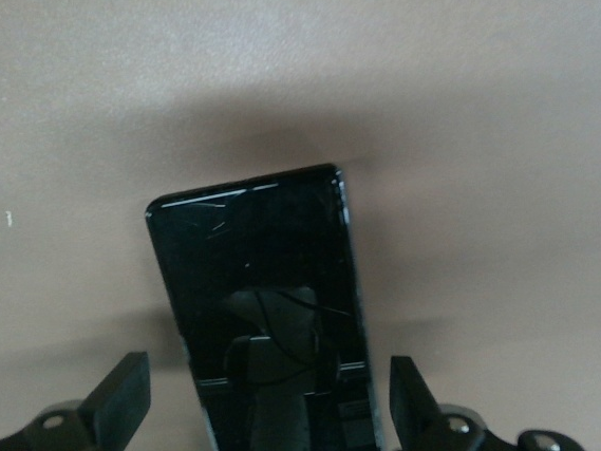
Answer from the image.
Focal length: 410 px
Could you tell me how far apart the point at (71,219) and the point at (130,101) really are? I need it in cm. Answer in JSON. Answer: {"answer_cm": 5.0}
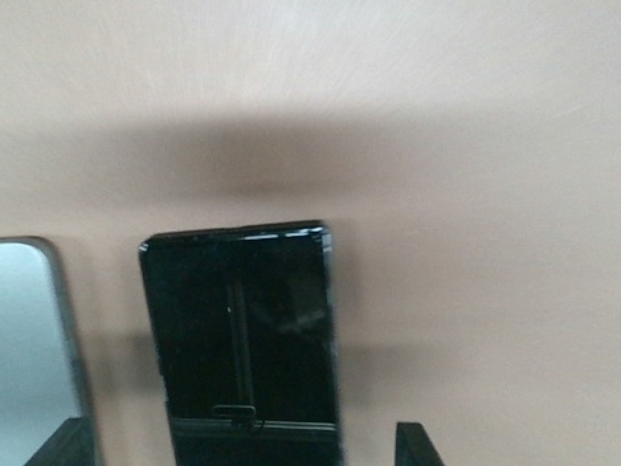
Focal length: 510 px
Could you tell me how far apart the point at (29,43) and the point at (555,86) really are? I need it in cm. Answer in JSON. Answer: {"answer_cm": 18.0}
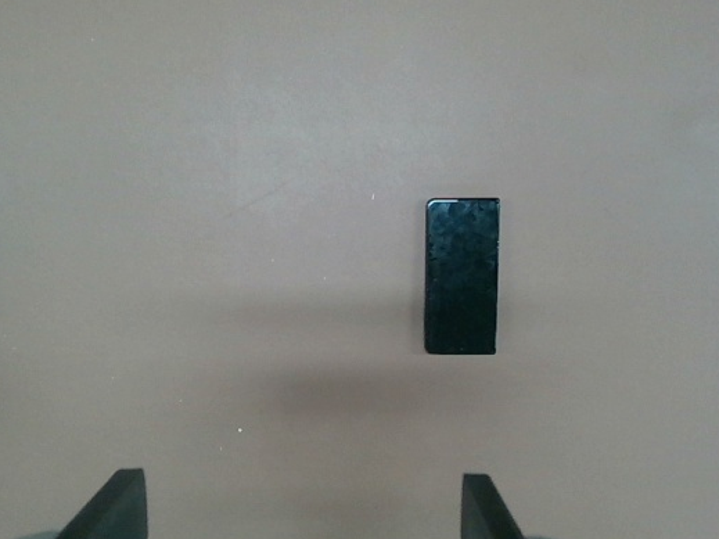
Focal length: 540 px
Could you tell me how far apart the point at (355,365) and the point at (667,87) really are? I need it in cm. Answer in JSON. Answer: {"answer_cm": 40.8}
